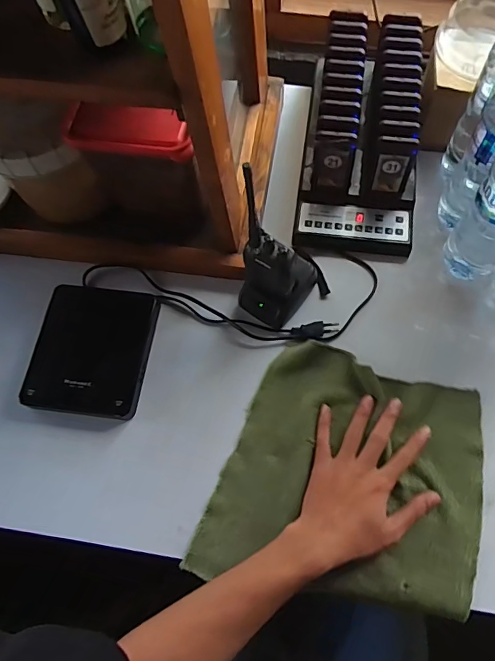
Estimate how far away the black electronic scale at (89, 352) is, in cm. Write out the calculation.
Opposite edges: (106, 288), (75, 414)
True size ≈ 15.0 cm
Size in the image = √((106 − 75)² + (414 − 288)²) = 130 px
Focal length ≈ 450 px
Distance = focal length × true size ÷ size in the image = 450 × 15.0 ÷ 130 = 51.9 cm
